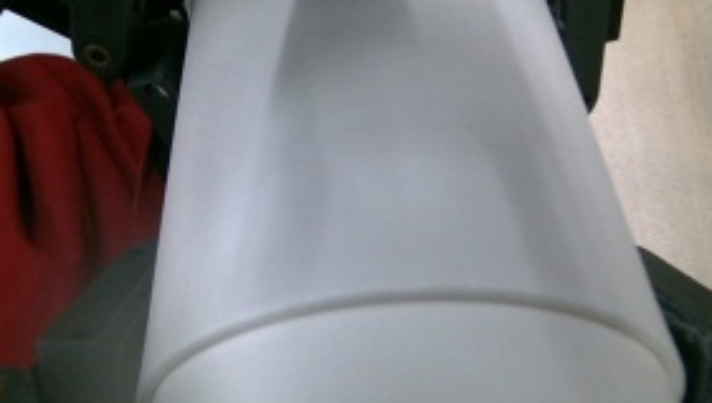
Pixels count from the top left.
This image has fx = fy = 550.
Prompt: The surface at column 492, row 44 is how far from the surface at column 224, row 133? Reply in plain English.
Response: About 3 cm, straight-line.

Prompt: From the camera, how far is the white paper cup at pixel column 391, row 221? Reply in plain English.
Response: Around 5 cm.

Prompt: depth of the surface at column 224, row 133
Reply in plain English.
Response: The depth is 6 cm.

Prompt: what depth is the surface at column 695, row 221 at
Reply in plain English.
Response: It's 17 cm away.

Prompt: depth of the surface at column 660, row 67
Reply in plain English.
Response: The surface at column 660, row 67 sits about 18 cm away.

